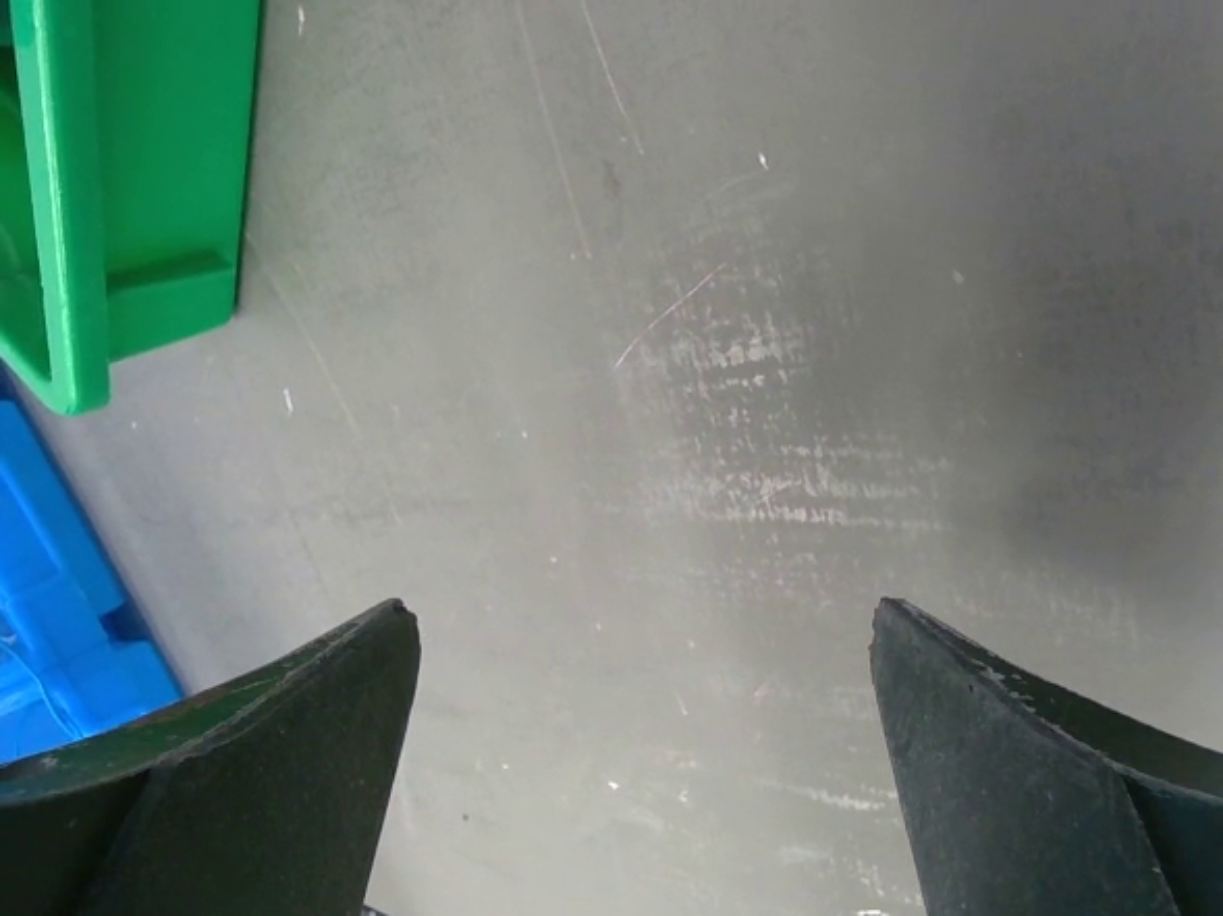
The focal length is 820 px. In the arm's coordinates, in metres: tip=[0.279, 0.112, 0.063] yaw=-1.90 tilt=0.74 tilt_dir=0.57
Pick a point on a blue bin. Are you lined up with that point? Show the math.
Blue bin: at (86, 674)
Spot straight below the gripper: (775, 516)
Offset right in the picture ≈ -0.393 m
Offset up in the picture ≈ -0.199 m
Picture right, in the arm's axes = (cos(yaw), sin(yaw)) = (cos(-1.90), sin(-1.90)) = (-0.323, -0.946)
Picture up, in the arm's axes = (-sin(yaw), cos(yaw)) = (0.946, -0.323)
Move = offset right × picture right + offset up × picture up = -0.393 × (-0.323, -0.946) + (-0.199) × (0.946, -0.323) = (-0.061, 0.436) m
Target = tip + move = (0.279, 0.112) + (-0.061, 0.436) = (0.218, 0.548) m
Distance to move = √((-0.061)² + 0.436²) = 0.440 m
Lined up (within 0.02 m)? 0.440 ≥ 0.02, so no
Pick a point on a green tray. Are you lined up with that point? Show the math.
Green tray: at (127, 94)
Spot straight below the gripper: (775, 516)
Offset right in the picture ≈ -0.157 m
Offset up in the picture ≈ 0.086 m
Picture right, in the arm's axes = (cos(yaw), sin(yaw)) = (cos(-1.90), sin(-1.90)) = (-0.323, -0.946)
Picture up, in the arm's axes = (-sin(yaw), cos(yaw)) = (0.946, -0.323)
Move = offset right × picture right + offset up × picture up = -0.157 × (-0.323, -0.946) + 0.086 × (0.946, -0.323) = (0.132, 0.121) m
Target = tip + move = (0.279, 0.112) + (0.132, 0.121) = (0.411, 0.233) m
Distance to move = √(0.132² + 0.121²) = 0.179 m
Lined up (within 0.02 m)? 0.179 ≥ 0.02, so no
